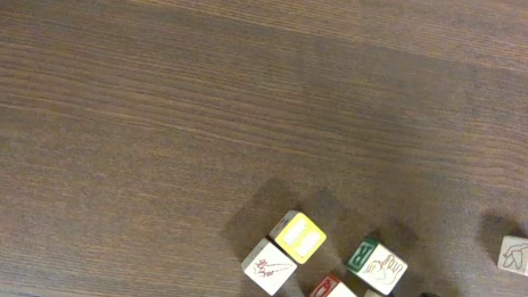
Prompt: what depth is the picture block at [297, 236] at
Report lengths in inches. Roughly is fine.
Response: approximately 11 inches

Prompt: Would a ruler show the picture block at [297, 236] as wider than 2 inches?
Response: no

